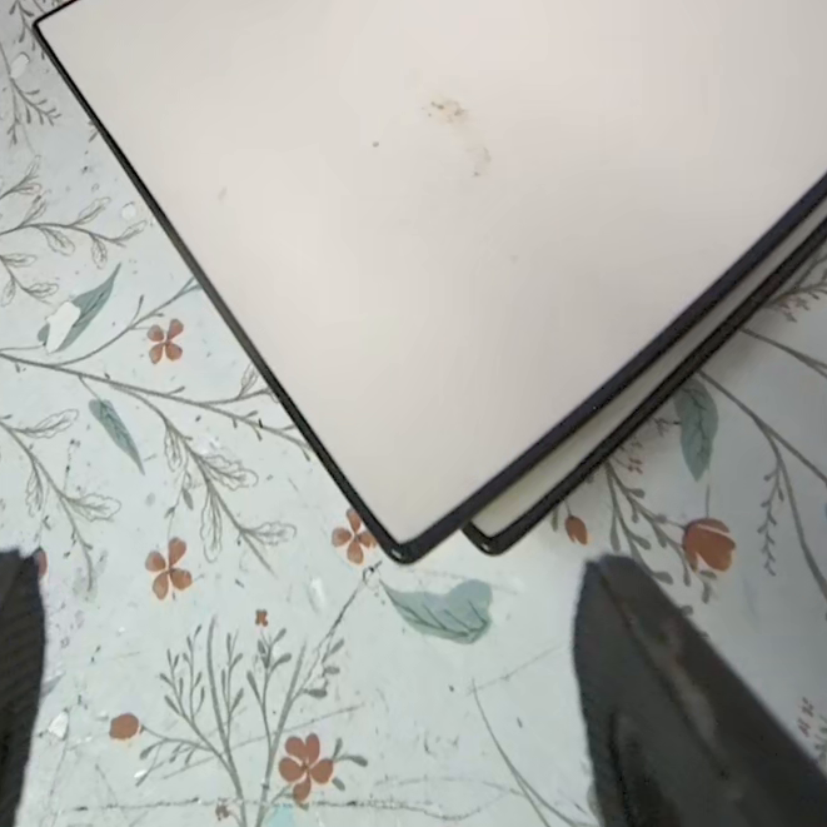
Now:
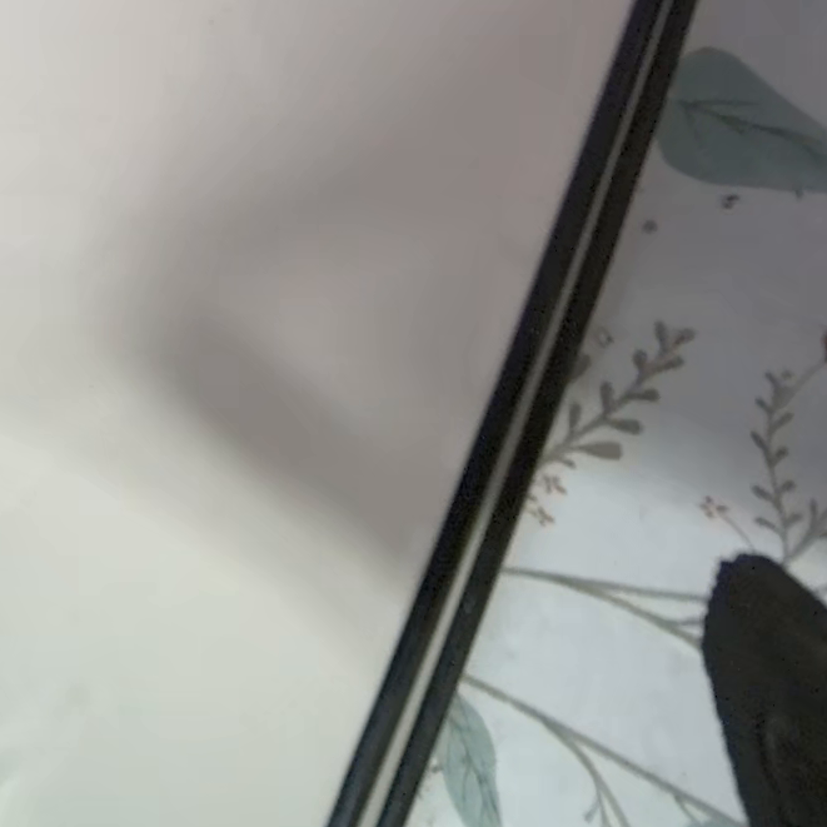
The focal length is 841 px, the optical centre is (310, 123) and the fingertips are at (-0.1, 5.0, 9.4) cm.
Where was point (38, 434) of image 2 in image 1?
[527, 150]
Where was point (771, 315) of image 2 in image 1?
out of view
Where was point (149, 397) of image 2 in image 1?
[601, 149]
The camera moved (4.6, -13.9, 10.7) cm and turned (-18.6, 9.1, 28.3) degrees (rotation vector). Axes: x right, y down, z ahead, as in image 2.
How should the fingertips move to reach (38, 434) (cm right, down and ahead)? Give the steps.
Same point in image 1: (527, 150)
Lens distortion: small
Without the rotation = (527, 150) rotated by (18.6, -9.1, -28.3) degrees = (320, -196)
Disparity in y = -196 - 434 = -630 px
Pixels from centre = -196 - 123 = -319 px
Depth = (focal length * move down - pixels from centre * move ahead) / disparity = (841 * (-13.9) - (-319) * 10.7) / (-630) = (-11689.9 - (-3413.3)) / (-630) = -8276.6 / (-630) = 13.1 cm
Right of the camera ≈ -4.3 cm
Down from the camera ≈ 4.6 cm
Offset = (right, down, depth) - fingertips = (-4.3, 4.6, 13.1) - (-0.1, 5.0, 9.4) = (-4.2, -0.4, 3.7) cm
Is that point where the fingertips would close? no
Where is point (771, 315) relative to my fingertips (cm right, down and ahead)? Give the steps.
Same point in image 1: out of view, so can't triangulate
Depth ≈ 12.3 cm
Right of the camera ≈ 6.7 cm
Down from the camera ≈ 2.6 cm
Offset = (right, down, depth) - fingertips = (6.7, 2.6, 12.3) - (-0.1, 5.0, 9.4) = (6.8, -2.4, 2.9) cm
Is that point where the fingertips would close? no
